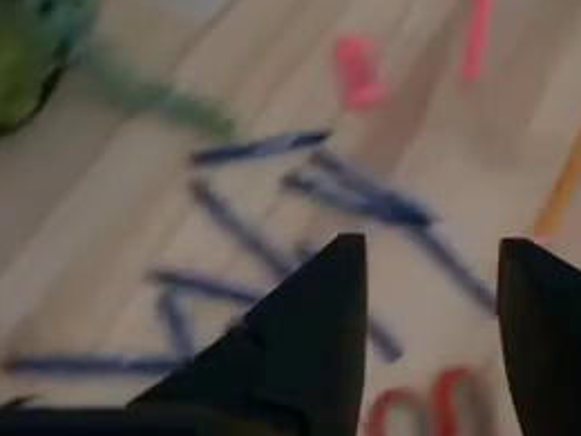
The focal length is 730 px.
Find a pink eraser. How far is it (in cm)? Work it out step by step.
Pixel: (351, 48)
Endpoints: (351, 37), (366, 107)
Apparent span = sqrt((366 - 351)^2 + (107 - 37)^2) = 72 px
Physical span: about 4.9 cm
Depth = focal length * physical span / apparent span = 730 * 4.9 / 72 = 49.7 cm
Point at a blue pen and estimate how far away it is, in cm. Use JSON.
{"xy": [296, 141], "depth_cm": 44.1}
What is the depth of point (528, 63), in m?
0.54
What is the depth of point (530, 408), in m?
0.09
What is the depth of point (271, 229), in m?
0.42
